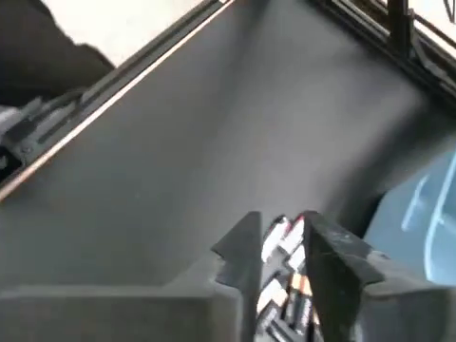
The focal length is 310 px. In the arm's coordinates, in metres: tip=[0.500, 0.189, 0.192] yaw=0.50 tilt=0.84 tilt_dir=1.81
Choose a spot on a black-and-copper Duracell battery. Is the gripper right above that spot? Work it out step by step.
Black-and-copper Duracell battery: pixel (306, 288)
Where the gripper would land: (204, 279)
Gap right in the picture ~ -0.005 m (measured in the arm's xy plane; from this camera angle, the point appears right of the landing spot)
Gap up in the picture ~ -0.024 m
Picture right, in the arm's axes = (cos(yaw), sin(yaw)) = (cos(0.50), sin(0.50)) = (0.878, 0.479)
Picture up, in the arm's axes = (-sin(yaw), cos(yaw)) = (-0.479, 0.878)
Move = gap right * picture right + gap up * picture up = -0.005 * (0.878, 0.479) + (-0.024) * (-0.479, 0.878) = (0.007, -0.023) m
Target = tip + move = (0.500, 0.189) + (0.007, -0.023) = (0.507, 0.166) m
Length of the move = sqrt(0.007**2 + (-0.023)**2) = 0.024 m
Lined up (within 0.02 m)? 0.024 >= 0.02, so no
